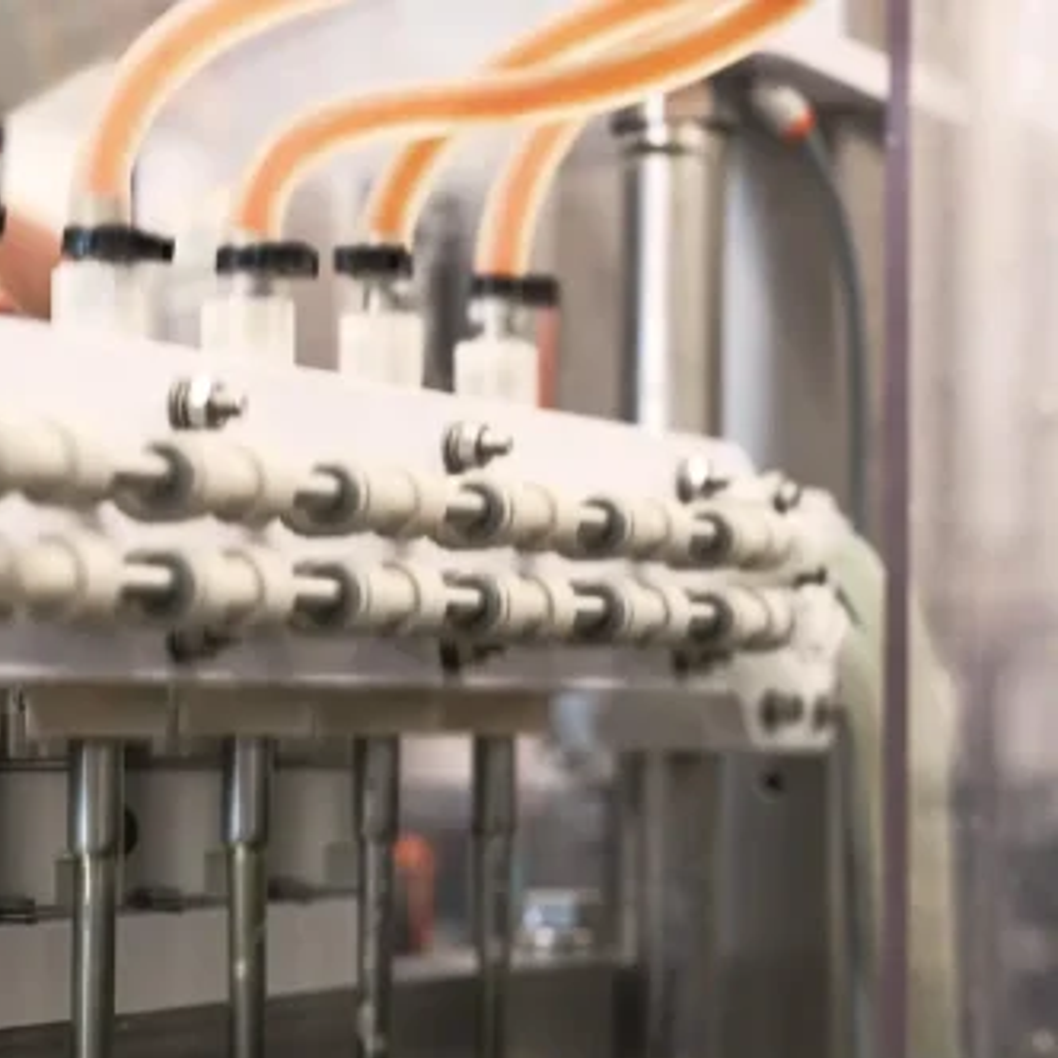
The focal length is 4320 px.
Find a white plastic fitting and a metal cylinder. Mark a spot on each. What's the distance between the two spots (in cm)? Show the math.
White plastic fitting: at (215, 482), depth: about 100.6 cm
Metal cylinder: at (670, 403), depth: about 142.1 cm
Difference in the image plane: about 15.6 cm
Depth difference = 142.1 - 100.6 = 41.5 cm
Distance = sqrt(difference in the image plane^2 + depth difference^2) = sqrt(15.6^2 + 41.5^2) = 44.3 cm
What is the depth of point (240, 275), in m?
1.119
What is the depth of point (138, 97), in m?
1.075
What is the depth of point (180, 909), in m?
1.218
